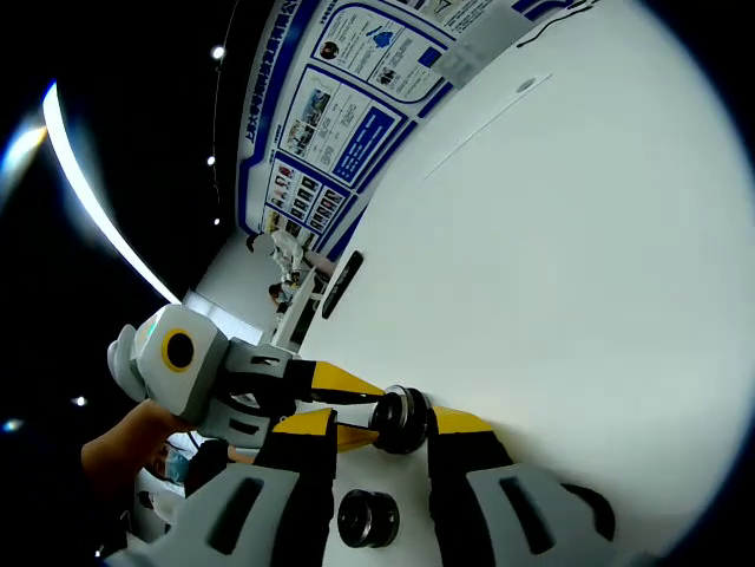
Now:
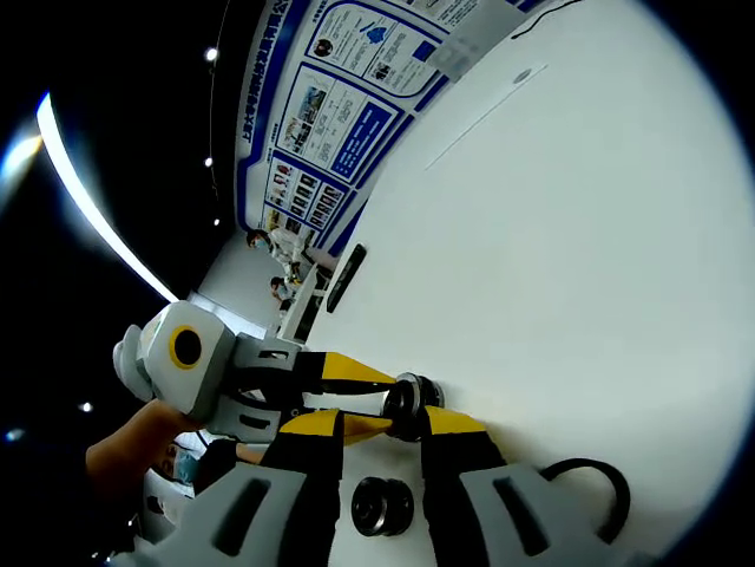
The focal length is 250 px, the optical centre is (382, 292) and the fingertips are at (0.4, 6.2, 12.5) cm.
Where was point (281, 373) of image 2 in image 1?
[272, 380]
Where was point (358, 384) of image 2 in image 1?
[346, 394]
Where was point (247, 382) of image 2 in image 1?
[238, 386]
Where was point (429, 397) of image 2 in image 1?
[417, 409]
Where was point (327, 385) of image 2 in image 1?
[316, 394]
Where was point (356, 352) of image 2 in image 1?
[348, 361]
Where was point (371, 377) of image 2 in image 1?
[359, 388]
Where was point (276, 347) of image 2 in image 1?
[268, 354]
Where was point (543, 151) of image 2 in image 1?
[545, 162]
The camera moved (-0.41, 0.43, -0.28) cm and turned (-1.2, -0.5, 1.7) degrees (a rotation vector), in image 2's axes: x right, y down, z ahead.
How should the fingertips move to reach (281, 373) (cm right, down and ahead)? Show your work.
Match in image 1: (272, 380)
Lens distortion: too large to triangulate
Depth ≈ 15.3 cm
Right of the camera ≈ -6.8 cm
Down from the camera ≈ 5.5 cm
From the fingertips = (right, down, depth) - fingertips = (-6.8, 5.5, 15.3) - (0.4, 6.2, 12.5) = (-7.2, -0.7, 2.8) cm
Between the fingers? no
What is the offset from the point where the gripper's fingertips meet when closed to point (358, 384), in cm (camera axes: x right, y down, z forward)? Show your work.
Match in image 1: (346, 394)
Lens distortion: small
Corrected for the turn = (346, 394) rotated by (1.2, 0.5, -1.7) degrees = (351, 389)
Disparity in x = 351 - 358 = -7 px, too small to triangulate
Depth ≈ 14.8 cm
Right of the camera ≈ -1.5 cm
Down from the camera ≈ 5.8 cm
From the fingertips = (right, down, depth) - fingertips = (-1.5, 5.8, 14.8) - (0.4, 6.2, 12.5) = (-1.9, -0.4, 2.3) cm
Between the fingers? no
